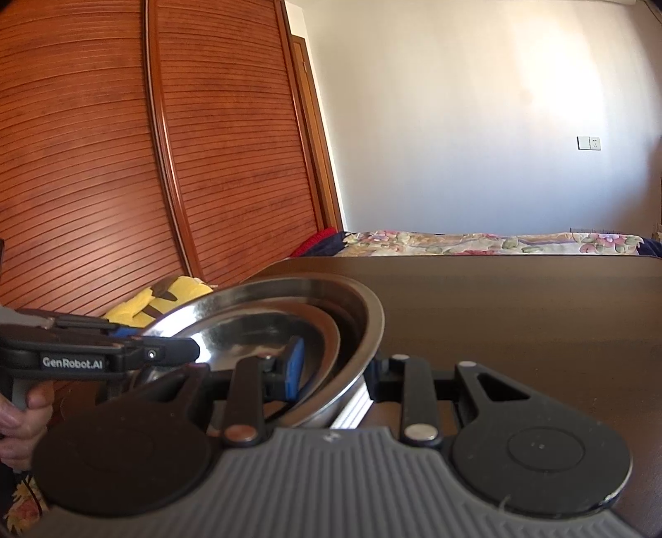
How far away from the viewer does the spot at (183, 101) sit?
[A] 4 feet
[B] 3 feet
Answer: B
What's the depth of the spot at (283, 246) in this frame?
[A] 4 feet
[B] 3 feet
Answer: A
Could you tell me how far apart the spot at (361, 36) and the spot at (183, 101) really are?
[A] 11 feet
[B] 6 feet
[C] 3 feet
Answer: B
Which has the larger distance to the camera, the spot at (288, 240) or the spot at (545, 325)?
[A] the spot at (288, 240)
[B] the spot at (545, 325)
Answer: A
